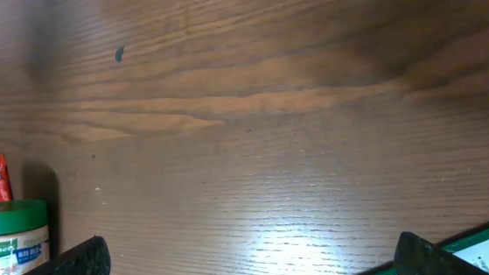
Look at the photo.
the green lid offset from the gripper tips along pointing direction (centimeters):
16.8
L/R of the green lid w.r.t. gripper:
left
